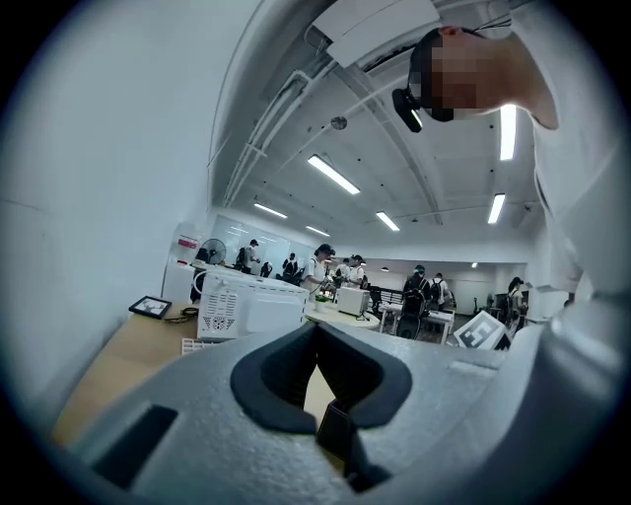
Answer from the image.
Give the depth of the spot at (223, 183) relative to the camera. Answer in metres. 4.40
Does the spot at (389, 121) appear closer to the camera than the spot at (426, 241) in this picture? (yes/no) yes
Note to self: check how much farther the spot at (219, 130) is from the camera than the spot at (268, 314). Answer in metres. 0.71
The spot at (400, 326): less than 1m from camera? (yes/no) no
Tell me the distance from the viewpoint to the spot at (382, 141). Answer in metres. 2.33
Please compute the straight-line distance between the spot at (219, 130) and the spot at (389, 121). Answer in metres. 2.35
